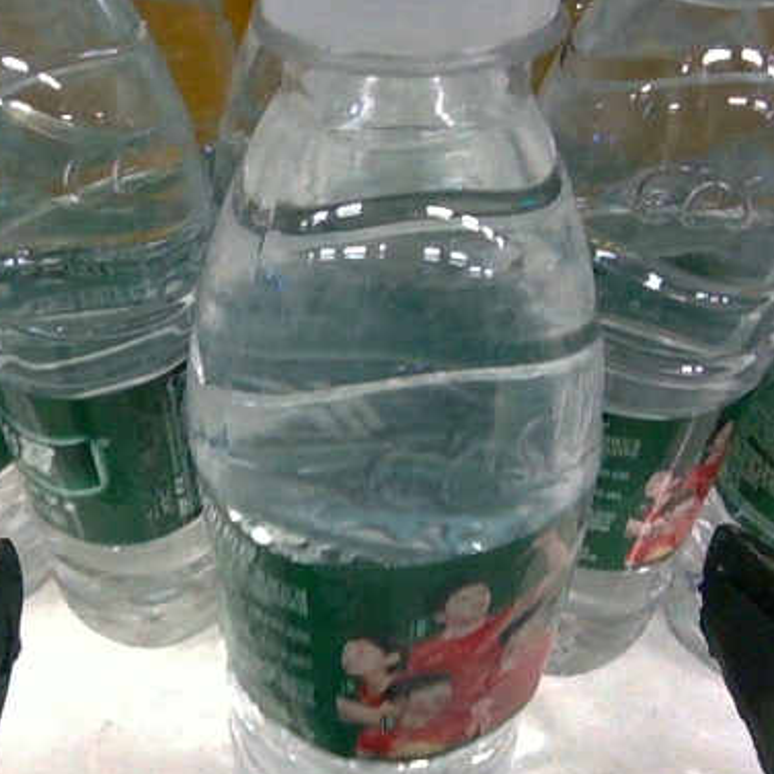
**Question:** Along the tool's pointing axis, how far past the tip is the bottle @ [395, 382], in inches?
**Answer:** Roughly 0.2 inches.

